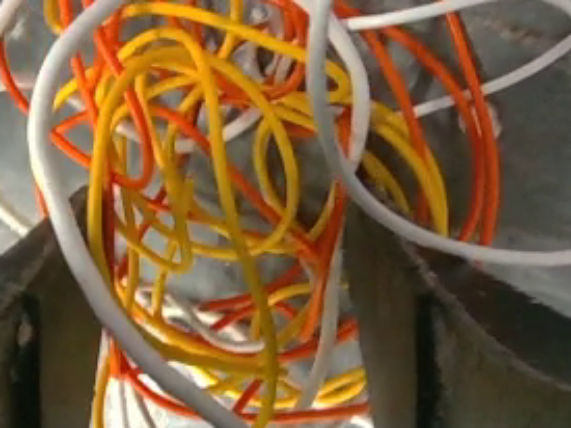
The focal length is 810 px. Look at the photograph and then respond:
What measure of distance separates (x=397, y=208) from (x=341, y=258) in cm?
2.0

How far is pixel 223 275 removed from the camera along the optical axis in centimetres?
17.0

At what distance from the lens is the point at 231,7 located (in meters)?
0.140

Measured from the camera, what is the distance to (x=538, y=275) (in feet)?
0.482

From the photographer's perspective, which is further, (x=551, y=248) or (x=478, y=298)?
(x=551, y=248)

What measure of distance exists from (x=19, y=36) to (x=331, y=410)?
0.330ft

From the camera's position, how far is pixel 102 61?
0.143m

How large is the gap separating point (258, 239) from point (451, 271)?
5.5 centimetres

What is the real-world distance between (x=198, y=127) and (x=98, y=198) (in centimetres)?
2.4

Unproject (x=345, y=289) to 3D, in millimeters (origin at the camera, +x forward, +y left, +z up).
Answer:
(157, -11, -14)

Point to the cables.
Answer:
(223,129)

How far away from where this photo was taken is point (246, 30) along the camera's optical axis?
135mm

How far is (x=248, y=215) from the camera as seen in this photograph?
157 mm

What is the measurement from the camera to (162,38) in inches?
5.54

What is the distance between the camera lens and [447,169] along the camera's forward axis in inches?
5.74

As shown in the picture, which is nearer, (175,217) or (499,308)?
(499,308)

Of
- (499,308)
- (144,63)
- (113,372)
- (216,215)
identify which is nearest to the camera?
(499,308)

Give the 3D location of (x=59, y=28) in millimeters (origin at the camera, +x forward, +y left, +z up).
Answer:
(159, 46, 37)
